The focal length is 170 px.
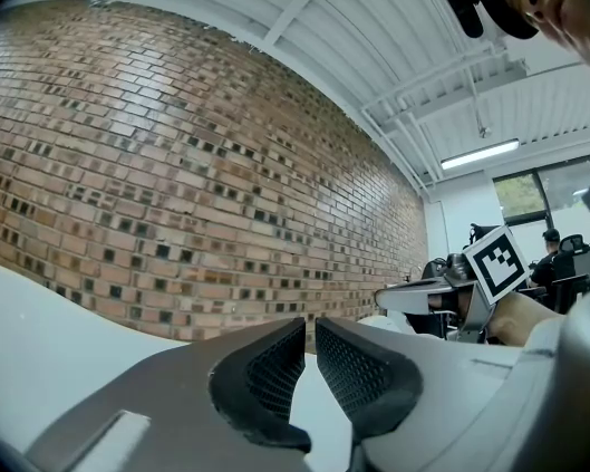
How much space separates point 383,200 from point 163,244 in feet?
5.787

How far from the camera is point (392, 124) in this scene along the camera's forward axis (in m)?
1.684

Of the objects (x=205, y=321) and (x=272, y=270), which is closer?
(x=205, y=321)

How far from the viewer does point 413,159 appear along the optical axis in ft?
7.369

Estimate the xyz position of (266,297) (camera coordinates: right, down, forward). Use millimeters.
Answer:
(-133, 281, 745)

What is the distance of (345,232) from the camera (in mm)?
1123

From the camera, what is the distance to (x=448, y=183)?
7.553ft

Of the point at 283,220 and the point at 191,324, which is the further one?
the point at 283,220

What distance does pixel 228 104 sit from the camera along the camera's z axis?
720 mm

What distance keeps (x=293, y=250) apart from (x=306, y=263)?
106mm

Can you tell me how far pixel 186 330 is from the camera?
53.8 cm

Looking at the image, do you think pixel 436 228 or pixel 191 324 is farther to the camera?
pixel 436 228

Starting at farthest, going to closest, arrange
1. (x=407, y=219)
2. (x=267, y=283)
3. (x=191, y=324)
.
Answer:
(x=407, y=219)
(x=267, y=283)
(x=191, y=324)

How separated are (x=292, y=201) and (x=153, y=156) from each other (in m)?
0.682

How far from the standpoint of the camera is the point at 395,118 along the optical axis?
1480 millimetres

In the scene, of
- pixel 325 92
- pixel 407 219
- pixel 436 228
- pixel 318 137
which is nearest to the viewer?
pixel 318 137

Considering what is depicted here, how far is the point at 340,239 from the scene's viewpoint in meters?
1.090

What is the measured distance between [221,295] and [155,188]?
49.3 cm

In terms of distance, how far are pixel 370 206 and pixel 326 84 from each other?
128.0cm

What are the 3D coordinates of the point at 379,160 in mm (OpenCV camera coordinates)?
(971, -869, 1690)

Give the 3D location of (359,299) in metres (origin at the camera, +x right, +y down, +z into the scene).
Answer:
(0.466, 0.467, 1.139)

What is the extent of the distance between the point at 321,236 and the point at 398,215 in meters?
1.323

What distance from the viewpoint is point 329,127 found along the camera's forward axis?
120.2 cm
